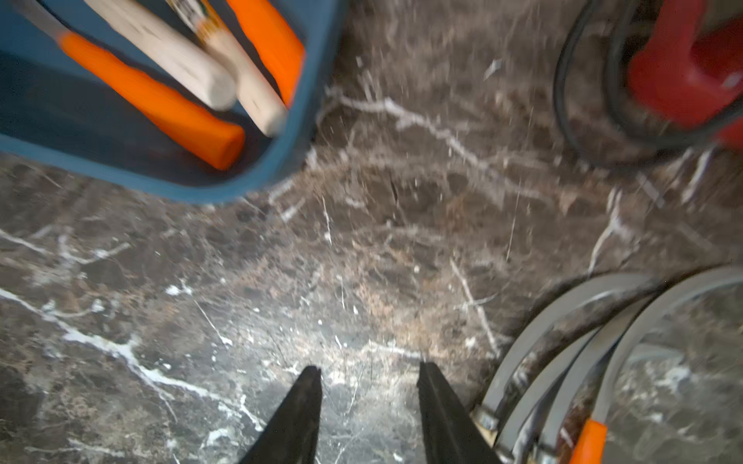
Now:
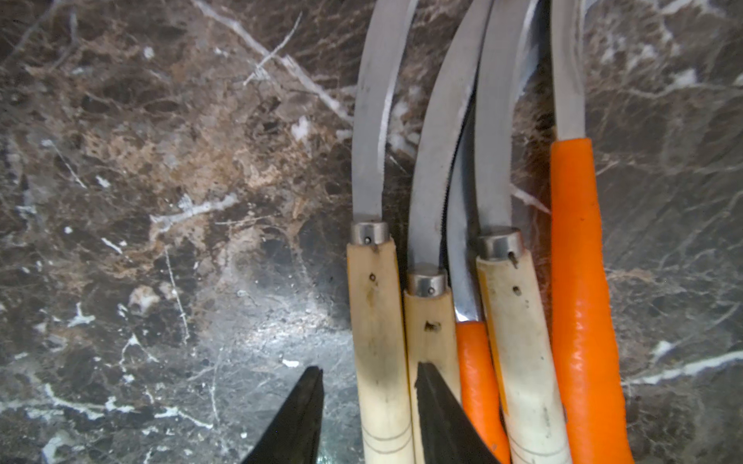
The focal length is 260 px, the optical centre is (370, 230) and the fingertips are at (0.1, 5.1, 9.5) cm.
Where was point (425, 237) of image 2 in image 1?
[511, 432]
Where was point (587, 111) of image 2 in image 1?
[608, 411]
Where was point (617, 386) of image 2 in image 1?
out of view
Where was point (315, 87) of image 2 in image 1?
[487, 327]
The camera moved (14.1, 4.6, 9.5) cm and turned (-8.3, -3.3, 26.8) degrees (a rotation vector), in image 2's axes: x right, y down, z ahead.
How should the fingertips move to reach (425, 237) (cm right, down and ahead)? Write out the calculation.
Same point in image 1: (511, 432)
Lens distortion: small
Without the rotation = (511, 432) rotated by (8.3, 3.3, -26.8) degrees = (585, 303)
Shift in x = 585 - 425 = 160 px
Pixels from centre = 585 - 370 = 215 px
Depth = (focal length · move right - pixels from centre · move ahead) / shift = (260 · 14.1 - 215 · 9.5) / 160 = (3666 - 2042.5) / 160 = 1623.5 / 160 = 10.1 cm
Right of the camera = (x - centre x) · depth / focal length = (425 - 370) · 10.1 / 260 = 2.1 cm
Down from the camera = (y - centre y) · depth / focal length = (237 - 230) · 10.1 / 260 = 0.3 cm
Offset = (right, down, depth) - fingertips = (2.1, 0.3, 10.1) - (0.1, 5.1, 9.5) = (2.0, -4.8, 0.6) cm
Between the fingers? no
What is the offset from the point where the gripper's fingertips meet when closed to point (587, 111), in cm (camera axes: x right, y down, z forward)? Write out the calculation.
Same point in image 1: (608, 411)
Lens distortion: small, but non-square pixels can throw off triangulation
Estimated depth ≈ 10.7 cm
Right of the camera ≈ 9.0 cm
Down from the camera ≈ -4.6 cm
Offset = (right, down, depth) - fingertips = (9.0, -4.6, 10.7) - (0.1, 5.1, 9.5) = (8.9, -9.7, 1.2) cm
Between the fingers? no
